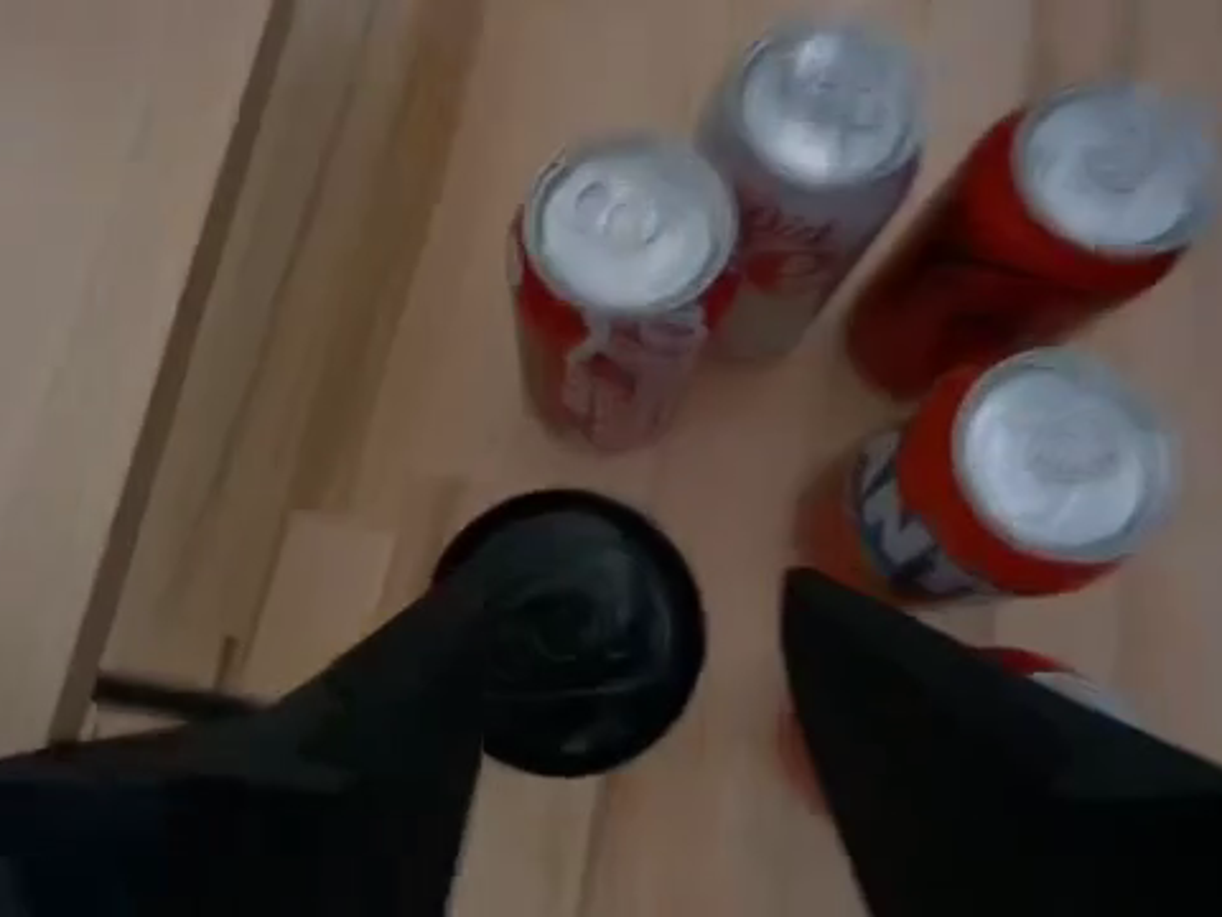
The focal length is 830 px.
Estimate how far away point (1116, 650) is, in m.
0.313
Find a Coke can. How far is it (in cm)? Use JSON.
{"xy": [625, 220], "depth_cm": 22.4}
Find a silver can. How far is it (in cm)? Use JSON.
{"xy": [810, 123], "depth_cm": 23.0}
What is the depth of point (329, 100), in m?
0.365
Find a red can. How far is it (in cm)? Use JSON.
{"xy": [999, 497], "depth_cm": 20.6}
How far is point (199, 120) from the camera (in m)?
0.200
